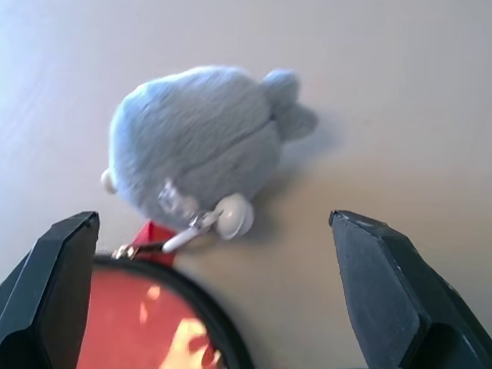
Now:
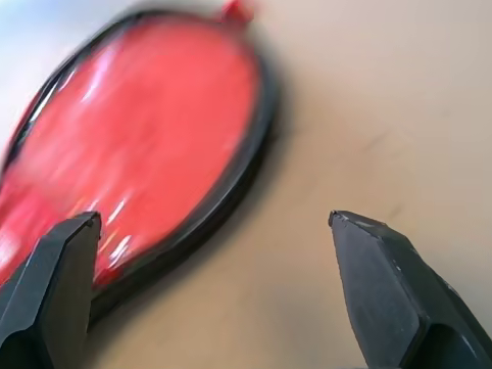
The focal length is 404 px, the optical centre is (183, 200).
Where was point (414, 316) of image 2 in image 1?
on the gripper
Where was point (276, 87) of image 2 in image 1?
out of view
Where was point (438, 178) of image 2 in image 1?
out of view
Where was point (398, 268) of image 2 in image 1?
on the gripper
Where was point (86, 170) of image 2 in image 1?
out of view
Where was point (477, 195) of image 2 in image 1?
out of view
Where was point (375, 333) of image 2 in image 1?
on the gripper
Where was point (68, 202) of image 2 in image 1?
out of view
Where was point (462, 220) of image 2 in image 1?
out of view
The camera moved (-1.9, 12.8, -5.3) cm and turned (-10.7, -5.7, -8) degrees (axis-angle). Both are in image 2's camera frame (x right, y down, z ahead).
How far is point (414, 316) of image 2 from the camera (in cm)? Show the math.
In image 1: it moves with the camera, so can't triangulate
Depth ≈ 7.5 cm
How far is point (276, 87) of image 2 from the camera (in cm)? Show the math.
In image 1: out of view, so can't triangulate
Depth ≈ 23.3 cm
